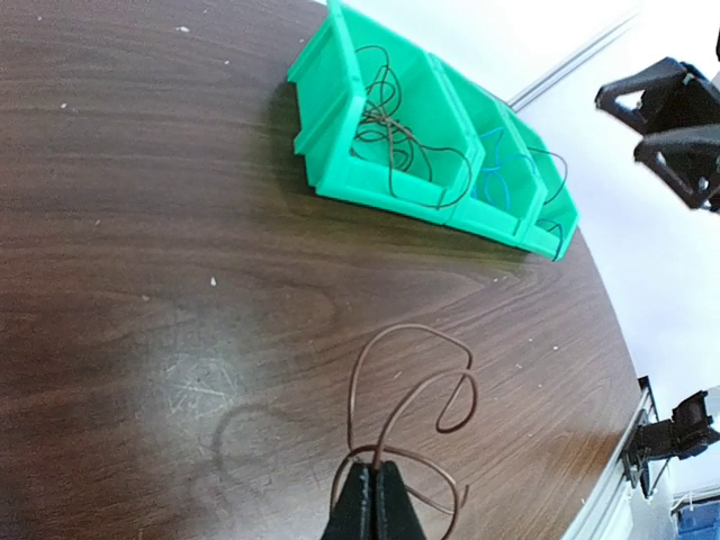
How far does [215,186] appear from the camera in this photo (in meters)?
0.215

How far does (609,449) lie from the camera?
0.413 m

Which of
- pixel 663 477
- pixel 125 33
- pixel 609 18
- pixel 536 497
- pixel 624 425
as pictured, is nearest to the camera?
pixel 125 33

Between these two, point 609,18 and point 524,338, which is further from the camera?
point 609,18

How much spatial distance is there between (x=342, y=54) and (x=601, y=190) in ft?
2.327

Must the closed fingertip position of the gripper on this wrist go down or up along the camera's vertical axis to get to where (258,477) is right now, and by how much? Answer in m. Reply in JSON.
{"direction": "down", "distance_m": 0.042}

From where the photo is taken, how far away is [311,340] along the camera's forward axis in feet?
0.703

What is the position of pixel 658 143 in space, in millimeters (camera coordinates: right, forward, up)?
(163, 162, 78)

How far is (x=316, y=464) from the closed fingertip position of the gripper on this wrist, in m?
0.104

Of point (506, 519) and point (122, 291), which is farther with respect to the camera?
point (506, 519)

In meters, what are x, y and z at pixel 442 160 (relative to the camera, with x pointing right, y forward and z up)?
(0.060, 0.299, 0.100)

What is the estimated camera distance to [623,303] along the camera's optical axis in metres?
0.677

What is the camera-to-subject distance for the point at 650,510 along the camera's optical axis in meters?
0.450

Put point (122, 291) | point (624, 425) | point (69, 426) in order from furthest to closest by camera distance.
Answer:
point (624, 425) → point (122, 291) → point (69, 426)

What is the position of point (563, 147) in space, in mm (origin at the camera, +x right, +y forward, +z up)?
(447, 763, 308)

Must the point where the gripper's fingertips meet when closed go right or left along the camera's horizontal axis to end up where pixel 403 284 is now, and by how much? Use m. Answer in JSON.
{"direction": "right", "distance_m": 0.024}

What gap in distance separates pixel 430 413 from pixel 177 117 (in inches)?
10.42

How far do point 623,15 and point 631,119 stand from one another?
0.724m

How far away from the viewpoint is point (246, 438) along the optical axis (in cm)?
16.7

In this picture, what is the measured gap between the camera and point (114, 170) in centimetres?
17.5

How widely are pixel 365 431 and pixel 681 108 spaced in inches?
12.19

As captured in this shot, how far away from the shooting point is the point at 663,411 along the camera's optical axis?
60.5 centimetres

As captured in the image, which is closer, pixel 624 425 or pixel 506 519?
pixel 506 519

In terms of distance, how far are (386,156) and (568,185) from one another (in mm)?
615

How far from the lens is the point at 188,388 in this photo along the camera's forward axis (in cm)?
16.0

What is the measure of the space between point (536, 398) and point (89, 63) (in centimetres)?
47.4

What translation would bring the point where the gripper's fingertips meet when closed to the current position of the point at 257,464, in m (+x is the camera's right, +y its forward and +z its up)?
(-0.056, 0.071, -0.036)
